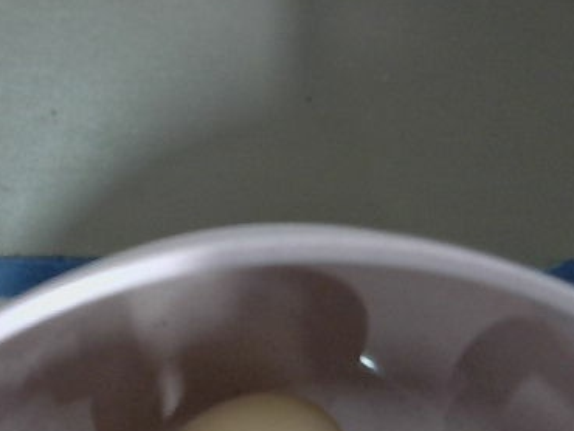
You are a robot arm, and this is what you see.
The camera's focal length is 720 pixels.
Q: Depth ordering question: the spot at pixel 433,248 in front of the spot at pixel 0,355 relative to the camera? Answer yes or no.
A: No
Q: How far apart are the spot at pixel 0,355 and the spot at pixel 179,402 in real space, point to point, in inches? Digits only.
A: 1.8
Q: Compute the depth of the spot at pixel 216,194 in camera coordinates. Measure in inches. Digits only.
A: 5.9
